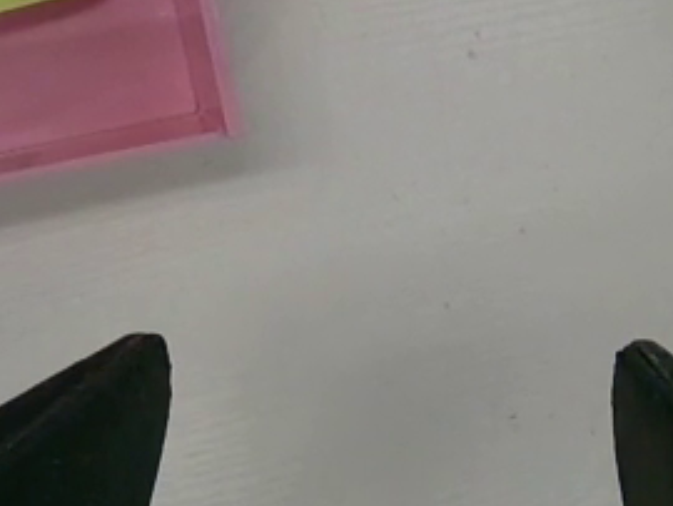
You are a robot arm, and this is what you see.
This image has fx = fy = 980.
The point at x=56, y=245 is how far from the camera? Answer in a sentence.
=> Looking through the camera, the point at x=56, y=245 is about 327 mm away.
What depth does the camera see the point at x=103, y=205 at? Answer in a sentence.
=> The range from the camera to the point at x=103, y=205 is 328 mm.
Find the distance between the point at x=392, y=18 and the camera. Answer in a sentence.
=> The distance between the lens and the point at x=392, y=18 is 336 mm.
